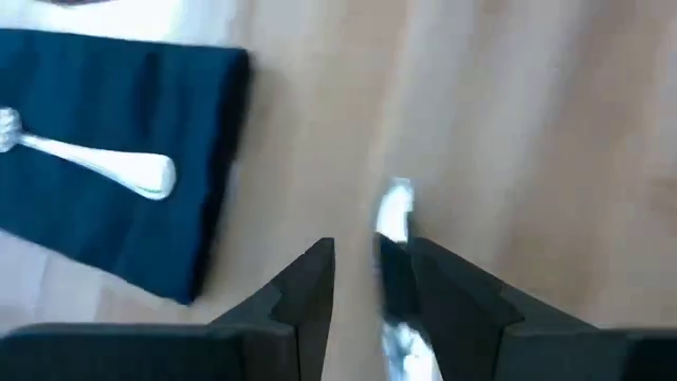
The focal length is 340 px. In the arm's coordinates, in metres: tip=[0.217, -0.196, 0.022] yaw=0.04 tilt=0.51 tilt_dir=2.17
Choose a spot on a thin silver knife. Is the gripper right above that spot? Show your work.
Thin silver knife: pixel (394, 216)
Going straight down, the gripper lands at: (389, 245)
Offset right in the image ≈ 0.002 m
Offset up in the image ≈ 0.012 m
Image right, in the arm's axes = (cos(yaw), sin(yaw)) = (cos(0.04), sin(0.04)) = (0.999, 0.040)
Image up, in the arm's axes = (-sin(yaw), cos(yaw)) = (-0.040, 0.999)
Move = offset right × image right + offset up × image up = 0.002 × (0.999, 0.040) + 0.012 × (-0.040, 0.999) = (0.002, 0.012) m
New position = tip + move = (0.217, -0.196) + (0.002, 0.012) = (0.219, -0.184) m
Length of the move = √(0.002² + 0.012²) = 0.012 m
Lined up (within 0.02 m)? 0.012 < 0.02, so yes
